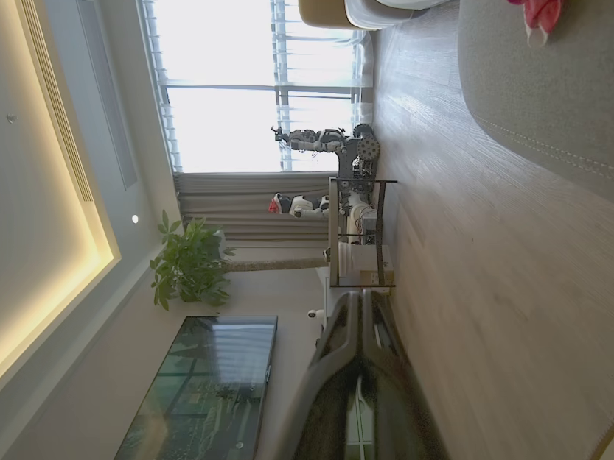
Estimate the camera's range to the spot at pixel [43, 202].
A. 15.5 ft B. 10.4 ft C. 23.2 ft
B
Please report the distance between the lens and the spot at pixel [273, 259].
A. 11.0 ft B. 16.8 ft
A
Estimate how far from the lens the spot at pixel [292, 39] is.
A. 11.5 ft B. 20.9 ft
A
